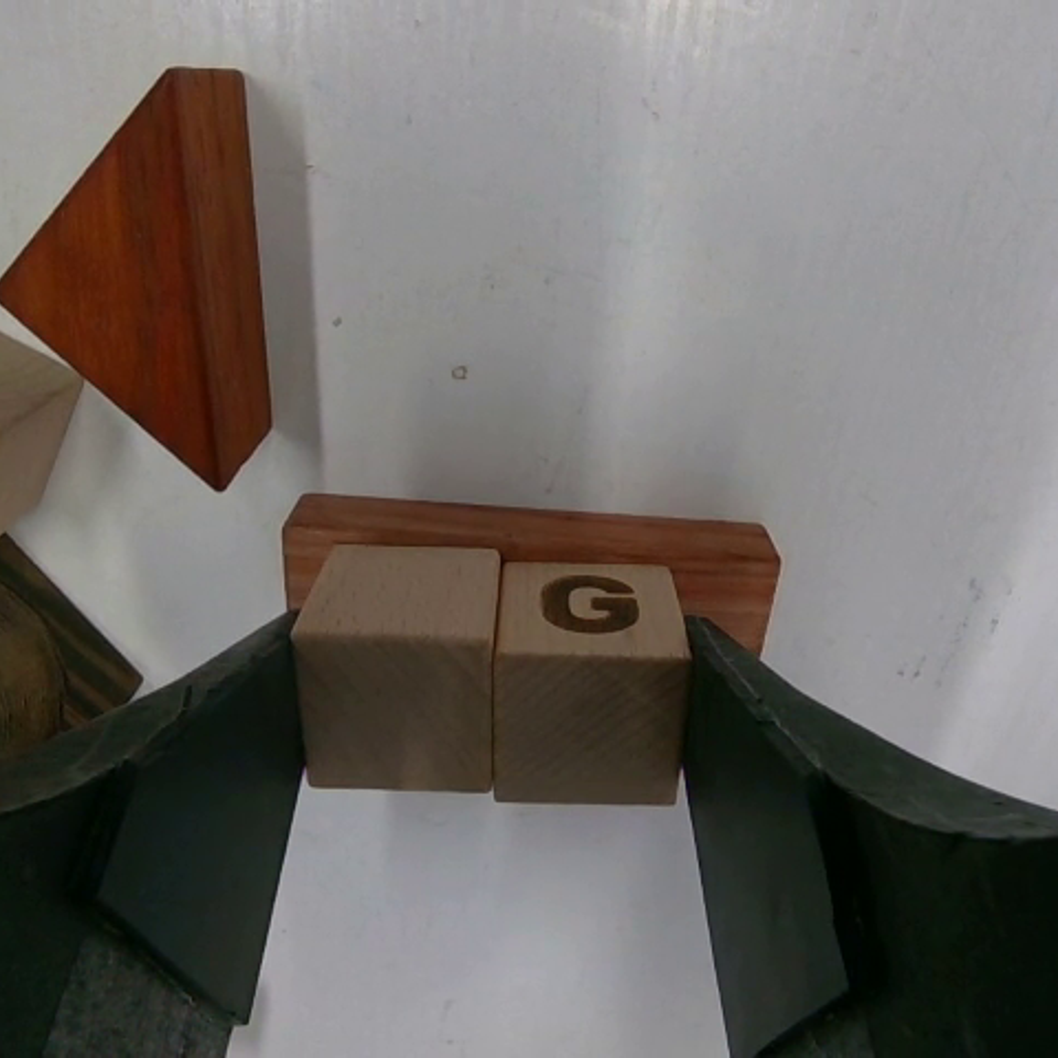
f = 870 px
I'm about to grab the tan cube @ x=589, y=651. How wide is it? 2.9cm
